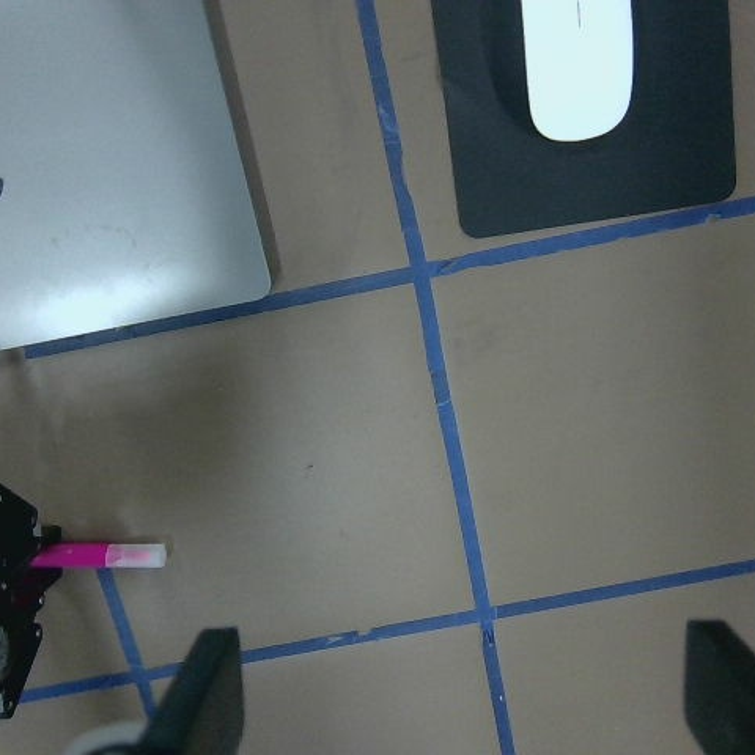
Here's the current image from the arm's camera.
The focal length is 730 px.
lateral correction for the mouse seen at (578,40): right
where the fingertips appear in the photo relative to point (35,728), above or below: above
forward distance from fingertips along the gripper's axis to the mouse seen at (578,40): 0.25 m
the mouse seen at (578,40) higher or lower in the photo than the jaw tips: higher
